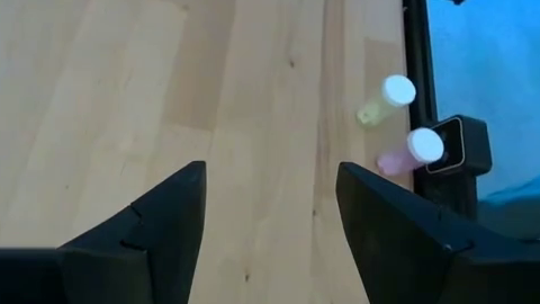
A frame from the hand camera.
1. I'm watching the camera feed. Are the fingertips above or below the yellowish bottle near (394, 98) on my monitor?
below
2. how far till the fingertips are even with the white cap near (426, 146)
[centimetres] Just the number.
15.9
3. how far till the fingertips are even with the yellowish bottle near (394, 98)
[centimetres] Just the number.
18.4
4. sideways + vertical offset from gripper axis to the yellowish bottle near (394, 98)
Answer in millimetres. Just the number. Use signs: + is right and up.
114, -28
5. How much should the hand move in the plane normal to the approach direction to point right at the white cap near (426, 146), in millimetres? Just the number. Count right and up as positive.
134, -59
